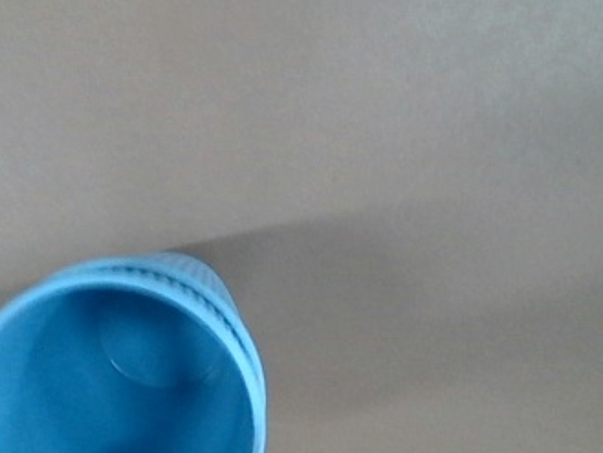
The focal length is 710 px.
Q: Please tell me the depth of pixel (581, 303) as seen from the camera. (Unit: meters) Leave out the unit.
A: 0.314
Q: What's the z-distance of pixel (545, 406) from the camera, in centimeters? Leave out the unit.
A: 32.0
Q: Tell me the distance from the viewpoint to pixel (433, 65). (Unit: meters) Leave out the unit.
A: 0.299
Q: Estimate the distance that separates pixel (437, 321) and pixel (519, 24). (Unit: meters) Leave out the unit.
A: 0.126
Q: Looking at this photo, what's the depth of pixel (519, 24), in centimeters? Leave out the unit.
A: 29.8
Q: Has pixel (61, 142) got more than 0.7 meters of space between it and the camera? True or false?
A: false
